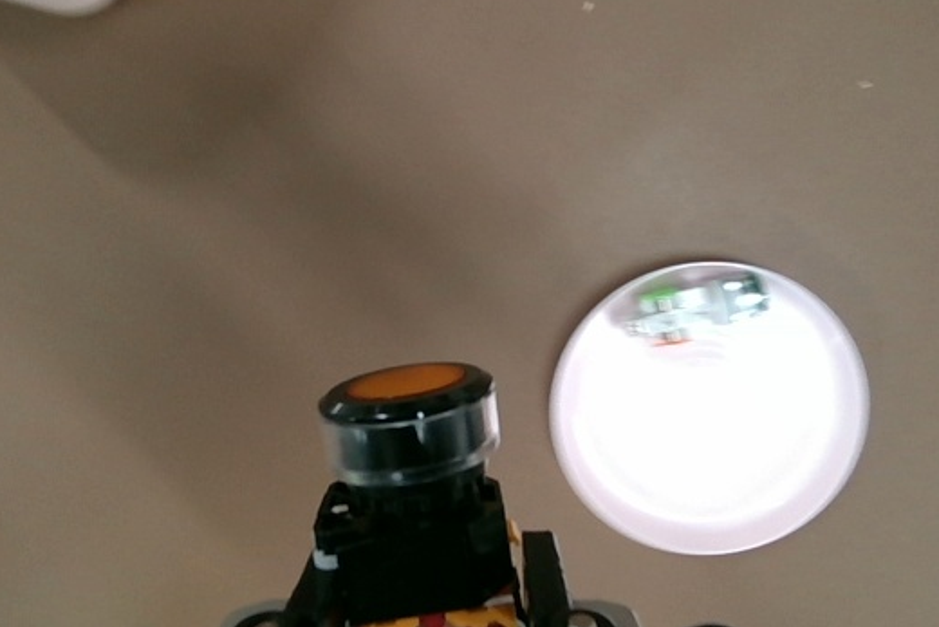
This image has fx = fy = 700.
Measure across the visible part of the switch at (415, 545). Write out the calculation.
Physical size ≈ 4.0 cm
Edges: (314, 559), (513, 532)
Size in pixels = √((513 − 314)² + (559 − 532)²) = 201 px
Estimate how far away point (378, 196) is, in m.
0.443
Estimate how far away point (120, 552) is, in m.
0.501
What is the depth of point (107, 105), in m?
0.453
